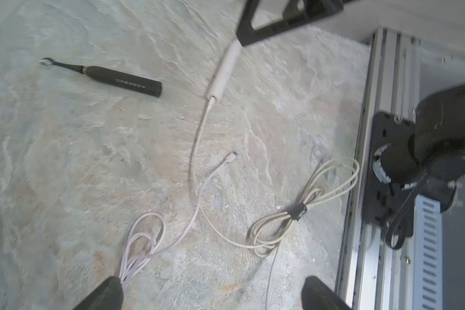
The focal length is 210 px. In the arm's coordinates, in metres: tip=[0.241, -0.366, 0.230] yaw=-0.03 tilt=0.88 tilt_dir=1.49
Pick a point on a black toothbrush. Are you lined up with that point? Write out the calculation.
Black toothbrush: pixel (110, 76)
Where the gripper would land if lowered vertically: (204, 269)
Offset right in the image: about -0.163 m
Offset up in the image: about 0.279 m
Image right, in the arm's axes = (cos(yaw), sin(yaw)) = (cos(-0.03), sin(-0.03)) = (1.000, -0.030)
Image up, in the arm's axes = (-sin(yaw), cos(yaw)) = (0.030, 1.000)
Move = offset right * image right + offset up * image up = -0.163 * (1.000, -0.030) + 0.279 * (0.030, 1.000) = (-0.155, 0.284) m
New position = tip + move = (0.241, -0.366) + (-0.155, 0.284) = (0.086, -0.082) m
Distance to move = sqrt((-0.155)^2 + 0.284^2) = 0.324 m
Lined up (within 0.02 m)? 0.324 >= 0.02, so no
